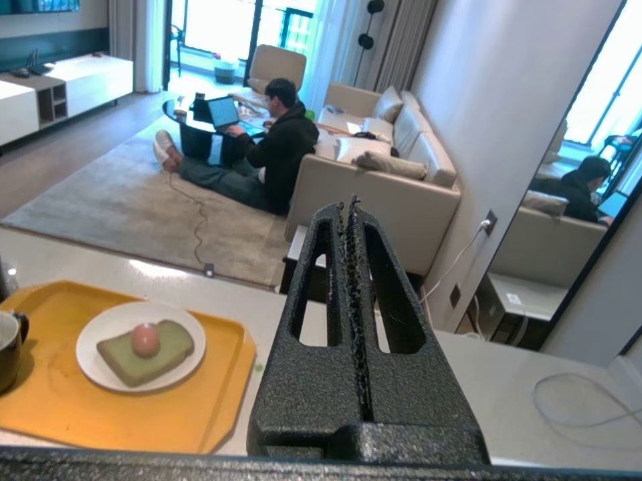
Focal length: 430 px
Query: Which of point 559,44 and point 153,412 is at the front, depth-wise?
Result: point 153,412
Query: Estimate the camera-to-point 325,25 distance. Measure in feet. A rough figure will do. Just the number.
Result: 14
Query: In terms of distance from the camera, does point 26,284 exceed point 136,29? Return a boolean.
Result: false
